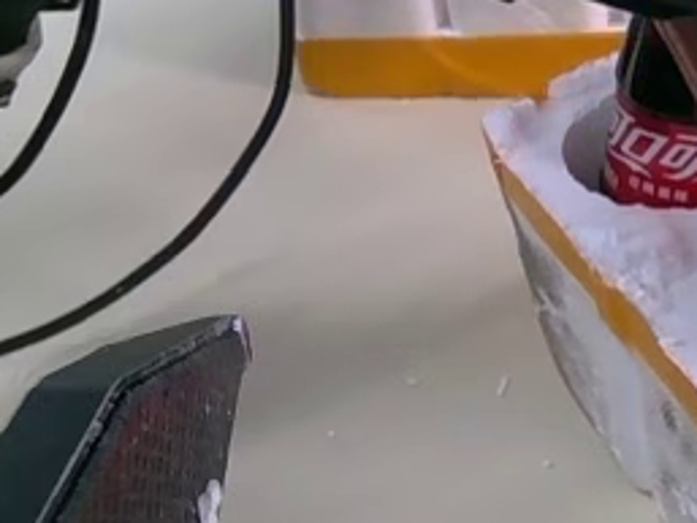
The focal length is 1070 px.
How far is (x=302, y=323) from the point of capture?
409mm

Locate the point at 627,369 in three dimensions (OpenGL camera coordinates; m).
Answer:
(0.071, -0.028, -0.266)

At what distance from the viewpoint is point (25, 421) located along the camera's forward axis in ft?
0.249

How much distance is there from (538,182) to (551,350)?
0.236ft

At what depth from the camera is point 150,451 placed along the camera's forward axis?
78 mm

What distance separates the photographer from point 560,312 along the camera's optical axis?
0.311 meters

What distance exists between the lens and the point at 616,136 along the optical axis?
0.935 ft

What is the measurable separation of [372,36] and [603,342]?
0.270m

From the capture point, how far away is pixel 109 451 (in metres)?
0.072

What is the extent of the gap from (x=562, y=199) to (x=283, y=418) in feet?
0.457

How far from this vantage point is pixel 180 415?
8.3cm

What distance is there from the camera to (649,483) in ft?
0.964

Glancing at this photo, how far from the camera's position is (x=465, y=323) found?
0.389 metres

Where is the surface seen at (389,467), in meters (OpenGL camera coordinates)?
(0.014, -0.067, -0.347)

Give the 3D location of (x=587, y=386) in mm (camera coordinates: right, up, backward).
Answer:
(73, -38, -317)
